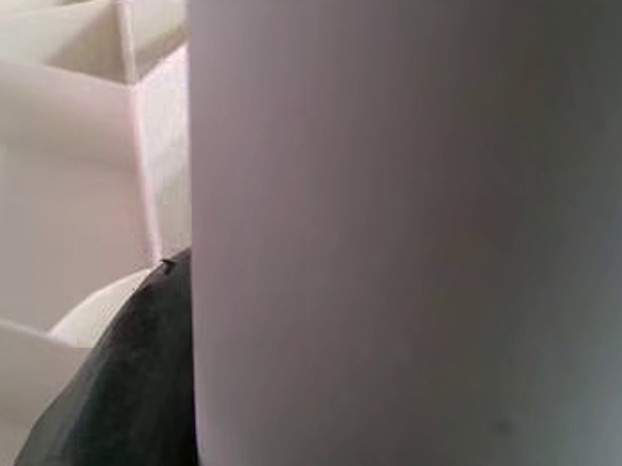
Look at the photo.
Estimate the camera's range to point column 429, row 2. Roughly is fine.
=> about 4 cm
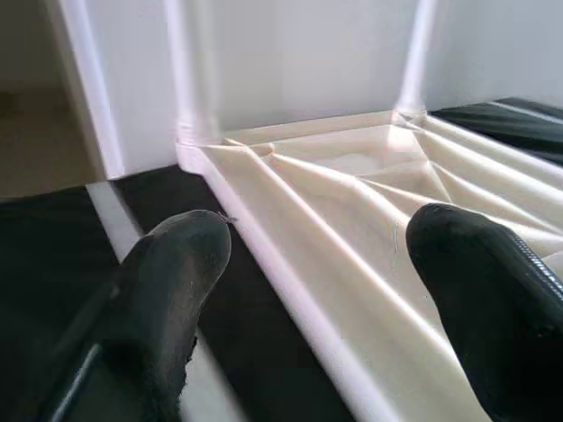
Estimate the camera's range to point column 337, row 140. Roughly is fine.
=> about 48 cm
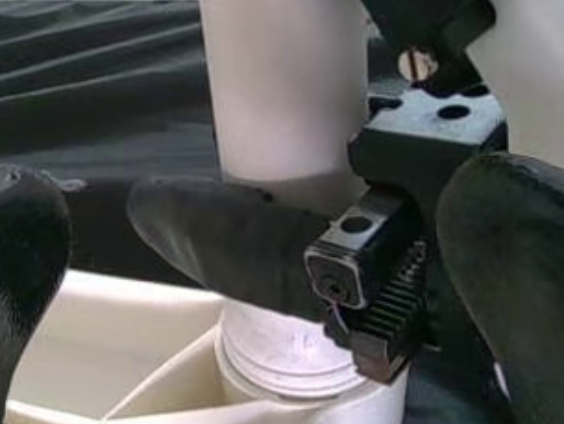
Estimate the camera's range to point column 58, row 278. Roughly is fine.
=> about 9 cm
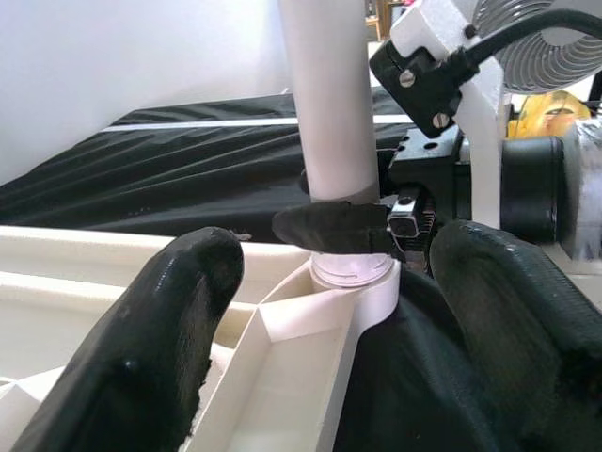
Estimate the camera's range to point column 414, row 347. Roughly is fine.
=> about 22 cm
